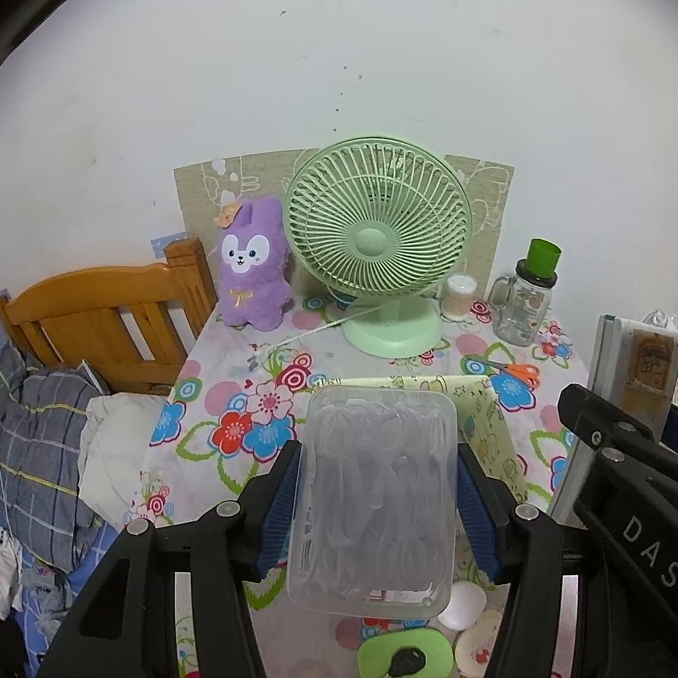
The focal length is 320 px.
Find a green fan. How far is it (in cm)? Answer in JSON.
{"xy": [379, 240], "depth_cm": 31.9}
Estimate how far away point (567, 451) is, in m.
0.384
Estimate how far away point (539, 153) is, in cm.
41.0
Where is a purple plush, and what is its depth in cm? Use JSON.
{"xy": [251, 266], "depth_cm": 47.0}
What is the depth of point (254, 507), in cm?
7.7
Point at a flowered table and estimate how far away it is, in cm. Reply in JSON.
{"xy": [246, 365], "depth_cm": 47.9}
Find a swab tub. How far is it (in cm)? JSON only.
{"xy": [458, 298], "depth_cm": 53.9}
